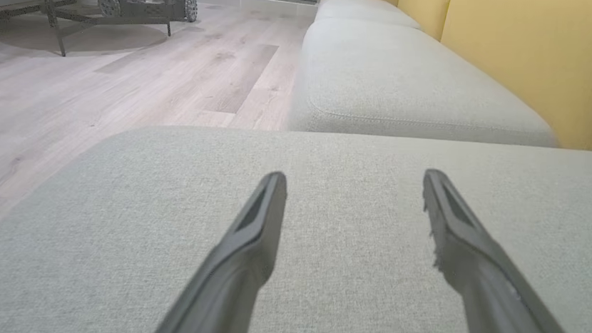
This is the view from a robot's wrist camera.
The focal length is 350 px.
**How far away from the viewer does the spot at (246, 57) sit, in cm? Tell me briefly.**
218.6 centimeters.

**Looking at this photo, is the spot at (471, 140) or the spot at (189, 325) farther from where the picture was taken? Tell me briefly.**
The spot at (471, 140) sits farther back.

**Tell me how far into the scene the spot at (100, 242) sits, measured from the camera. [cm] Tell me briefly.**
Estimated at 30.5 centimeters.

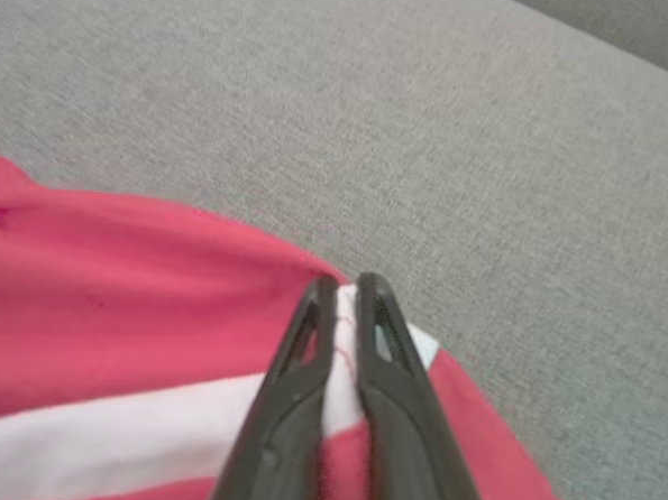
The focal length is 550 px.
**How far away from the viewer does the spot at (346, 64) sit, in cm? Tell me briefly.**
24.0 centimeters.

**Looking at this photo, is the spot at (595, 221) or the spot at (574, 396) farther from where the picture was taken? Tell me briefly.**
The spot at (595, 221) sits farther back.

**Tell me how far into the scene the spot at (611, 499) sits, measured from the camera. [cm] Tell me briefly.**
Estimated at 15.8 centimeters.

